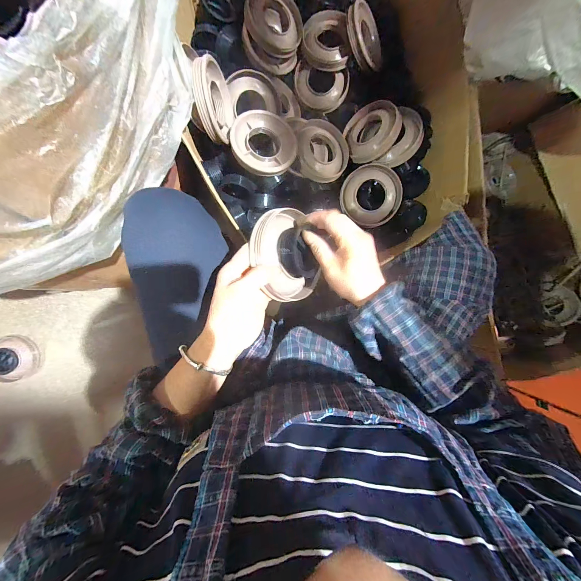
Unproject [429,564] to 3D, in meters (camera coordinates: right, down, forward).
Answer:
(0.075, 0.149, 0.139)

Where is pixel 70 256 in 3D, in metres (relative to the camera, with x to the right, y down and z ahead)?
(-0.300, -0.046, 0.350)

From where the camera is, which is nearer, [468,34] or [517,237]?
[468,34]

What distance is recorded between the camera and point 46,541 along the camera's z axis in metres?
0.197

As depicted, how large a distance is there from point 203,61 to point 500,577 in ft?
2.044

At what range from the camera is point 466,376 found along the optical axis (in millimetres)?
294

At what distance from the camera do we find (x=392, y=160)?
558 millimetres

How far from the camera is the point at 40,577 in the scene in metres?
0.181

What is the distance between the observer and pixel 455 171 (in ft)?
1.644

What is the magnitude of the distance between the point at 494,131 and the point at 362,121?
1.705ft

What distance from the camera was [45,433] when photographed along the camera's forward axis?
74.7 centimetres

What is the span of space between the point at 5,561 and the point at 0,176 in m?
0.322

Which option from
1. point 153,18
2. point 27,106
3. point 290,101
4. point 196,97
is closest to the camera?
point 27,106

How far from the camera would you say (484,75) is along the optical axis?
1.479 feet

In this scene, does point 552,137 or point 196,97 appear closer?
point 196,97

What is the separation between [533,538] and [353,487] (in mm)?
106

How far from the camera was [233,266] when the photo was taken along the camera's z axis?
30.2cm

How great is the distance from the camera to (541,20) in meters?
0.356

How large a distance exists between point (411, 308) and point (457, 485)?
18.9cm

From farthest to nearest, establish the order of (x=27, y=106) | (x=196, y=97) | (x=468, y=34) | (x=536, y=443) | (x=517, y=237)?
1. (x=517, y=237)
2. (x=468, y=34)
3. (x=196, y=97)
4. (x=536, y=443)
5. (x=27, y=106)

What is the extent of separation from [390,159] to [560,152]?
0.559 meters

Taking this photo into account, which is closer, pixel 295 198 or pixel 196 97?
pixel 196 97

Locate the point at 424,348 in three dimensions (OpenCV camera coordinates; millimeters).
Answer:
(161, 70, 307)
